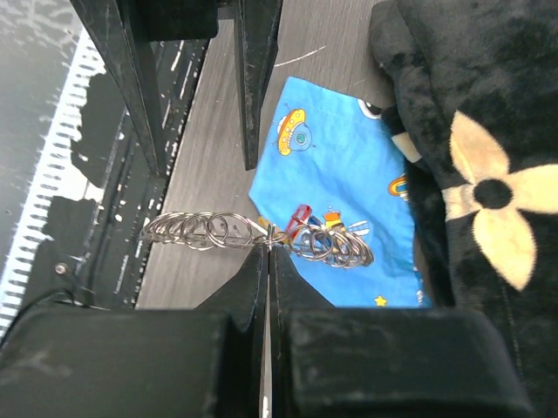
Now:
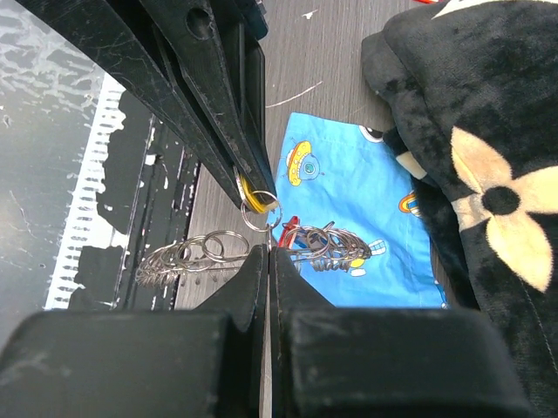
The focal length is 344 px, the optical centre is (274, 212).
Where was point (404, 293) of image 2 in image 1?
[382, 277]
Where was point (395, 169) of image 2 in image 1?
[389, 149]
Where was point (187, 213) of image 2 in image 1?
[167, 172]
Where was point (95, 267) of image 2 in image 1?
[65, 219]
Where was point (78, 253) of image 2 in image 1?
[47, 203]
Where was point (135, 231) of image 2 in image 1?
[111, 185]
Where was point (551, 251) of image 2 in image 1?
[535, 250]
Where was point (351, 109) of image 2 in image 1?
[352, 80]
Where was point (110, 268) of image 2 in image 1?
[81, 222]
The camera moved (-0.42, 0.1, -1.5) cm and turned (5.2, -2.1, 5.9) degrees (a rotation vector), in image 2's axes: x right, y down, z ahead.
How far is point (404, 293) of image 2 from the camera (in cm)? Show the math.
Match in image 1: (382, 277)
Lens distortion: small
Without the rotation = (382, 277) rotated by (-5.2, 2.1, -5.9) degrees = (406, 298)
Disparity in y = 298 - 293 = 5 px, too small to triangulate
Depth ≈ 34.5 cm
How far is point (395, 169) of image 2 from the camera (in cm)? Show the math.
Match in image 1: (389, 149)
Lens distortion: small
Without the rotation = (389, 149) rotated by (-5.2, 2.1, -5.9) degrees = (396, 168)
Disparity in x = 396 - 395 = 1 px, too small to triangulate
Depth ≈ 40.6 cm
